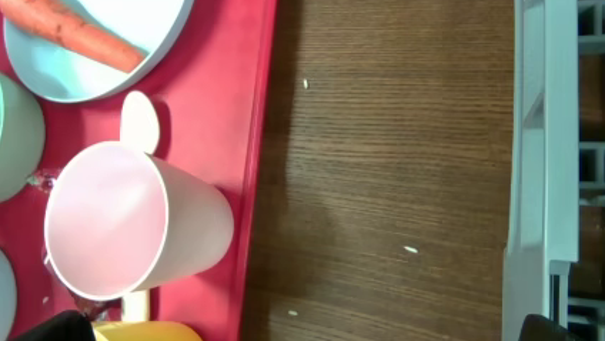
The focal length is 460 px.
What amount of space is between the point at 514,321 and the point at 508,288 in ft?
0.07

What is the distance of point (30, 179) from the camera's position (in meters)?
0.35

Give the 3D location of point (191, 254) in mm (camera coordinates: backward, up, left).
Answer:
(-246, -45, 59)

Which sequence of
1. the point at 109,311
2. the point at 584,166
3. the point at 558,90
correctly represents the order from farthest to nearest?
the point at 109,311 > the point at 584,166 > the point at 558,90

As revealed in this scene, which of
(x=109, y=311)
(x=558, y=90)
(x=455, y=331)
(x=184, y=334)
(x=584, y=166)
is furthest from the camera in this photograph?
(x=109, y=311)

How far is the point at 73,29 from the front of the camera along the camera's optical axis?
33.2 centimetres

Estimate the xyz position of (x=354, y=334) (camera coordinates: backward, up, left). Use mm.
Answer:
(-254, -90, -29)

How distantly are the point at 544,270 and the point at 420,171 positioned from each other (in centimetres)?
11.9

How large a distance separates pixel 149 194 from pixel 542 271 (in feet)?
0.72

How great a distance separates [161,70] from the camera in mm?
330

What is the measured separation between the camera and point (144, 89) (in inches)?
13.12

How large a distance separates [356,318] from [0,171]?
26.4cm

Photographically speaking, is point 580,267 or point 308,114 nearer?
point 580,267

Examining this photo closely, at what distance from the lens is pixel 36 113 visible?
0.35 m

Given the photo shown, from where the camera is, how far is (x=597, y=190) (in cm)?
20.6

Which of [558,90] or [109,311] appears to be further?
[109,311]

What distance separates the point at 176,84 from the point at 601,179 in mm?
260

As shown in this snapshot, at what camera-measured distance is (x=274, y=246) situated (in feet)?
0.92

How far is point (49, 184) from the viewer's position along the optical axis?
1.155 feet

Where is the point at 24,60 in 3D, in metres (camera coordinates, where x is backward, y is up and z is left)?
(-0.366, 0.088, 0.222)

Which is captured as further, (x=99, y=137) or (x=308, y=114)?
(x=99, y=137)

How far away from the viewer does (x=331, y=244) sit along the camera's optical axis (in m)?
0.27

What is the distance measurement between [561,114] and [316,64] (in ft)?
0.56
